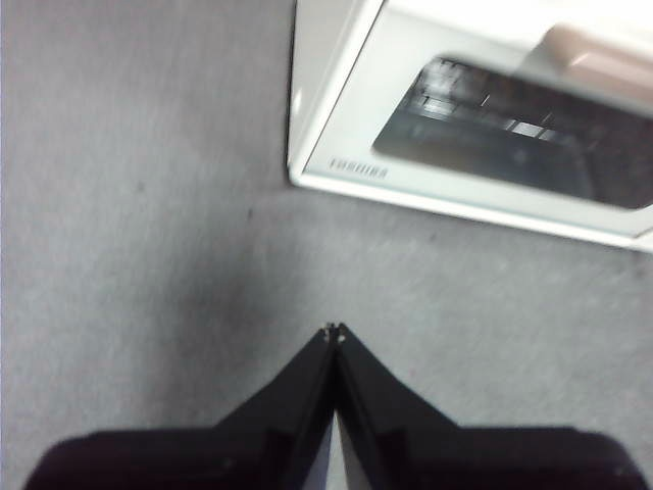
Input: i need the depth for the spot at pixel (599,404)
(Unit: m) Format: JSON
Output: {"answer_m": 0.355}
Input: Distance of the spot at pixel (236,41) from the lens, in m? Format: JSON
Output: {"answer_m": 0.383}
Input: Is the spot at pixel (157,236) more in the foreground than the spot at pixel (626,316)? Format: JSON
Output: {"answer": true}
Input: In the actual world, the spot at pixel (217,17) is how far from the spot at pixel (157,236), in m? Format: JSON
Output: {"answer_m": 0.205}
